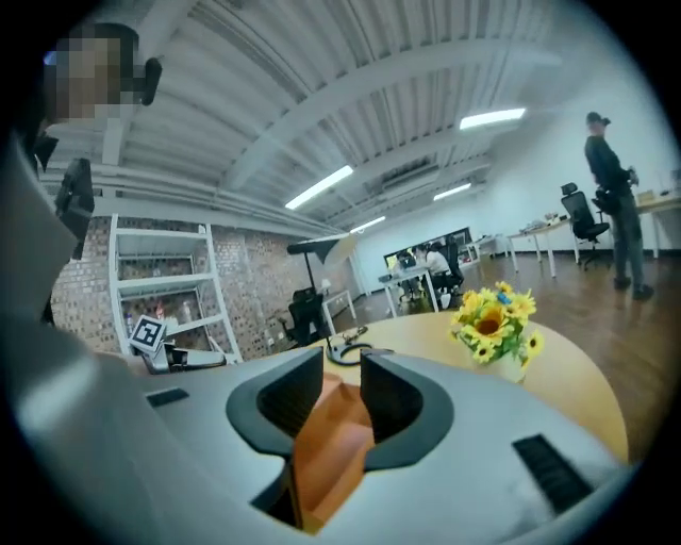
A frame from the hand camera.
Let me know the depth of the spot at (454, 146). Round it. Estimated at 245 centimeters.
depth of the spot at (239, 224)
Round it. Estimated at 246 centimeters.
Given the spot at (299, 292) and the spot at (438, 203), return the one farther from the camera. The spot at (438, 203) lies farther out.
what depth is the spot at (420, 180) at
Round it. I'd say 324 centimeters.
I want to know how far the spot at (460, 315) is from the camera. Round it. 25 centimeters from the camera.
